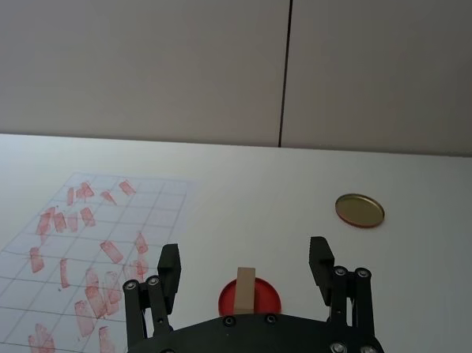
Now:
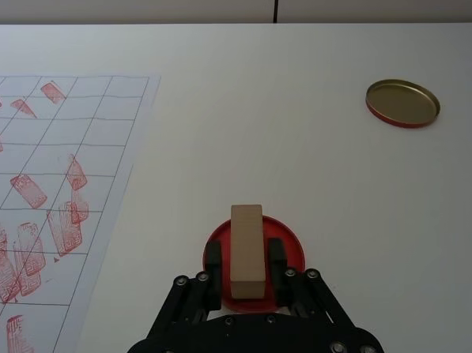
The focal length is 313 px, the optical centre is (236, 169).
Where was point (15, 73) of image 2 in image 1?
[103, 173]
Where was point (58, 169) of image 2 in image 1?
[129, 239]
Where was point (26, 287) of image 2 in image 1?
[110, 310]
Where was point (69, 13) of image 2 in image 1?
[139, 134]
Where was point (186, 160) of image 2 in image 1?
[211, 239]
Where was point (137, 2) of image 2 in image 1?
[186, 130]
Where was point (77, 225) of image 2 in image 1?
[141, 275]
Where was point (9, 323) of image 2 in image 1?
[100, 330]
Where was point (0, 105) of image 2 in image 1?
[93, 194]
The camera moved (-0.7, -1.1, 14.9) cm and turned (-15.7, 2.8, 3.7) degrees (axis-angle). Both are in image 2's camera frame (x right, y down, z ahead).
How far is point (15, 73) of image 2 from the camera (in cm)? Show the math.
In image 1: (103, 173)
Lens distortion: small
With the camera's turn undone = (103, 173) rotated by (15.7, -2.8, -3.7) degrees = (78, 94)
Parallax in x = 78 - 15 = 63 px
Pixels from centre = 78 - 236 = -158 px
Depth = (focal length * move right - pixels from centre * move ahead) / parallax = (313 * (-0.7) - (-158) * 14.9) / 63 = (-219.1 - (-2354.2)) / 63 = 2135.1 / 63 = 33.9 cm
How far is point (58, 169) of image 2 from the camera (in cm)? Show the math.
In image 1: (129, 239)
Lens distortion: small
With the camera's turn undone = (129, 239) rotated by (15.7, -2.8, -3.7) degrees = (117, 160)
Parallax in x = 117 - 58 = 59 px
Pixels from centre = 117 - 236 = -119 px
Depth = (focal length * move right - pixels from centre * move ahead) / parallax = (313 * (-0.7) - (-119) * 14.9) / 59 = (-219.1 - (-1773.1)) / 59 = 1554 / 59 = 26.3 cm
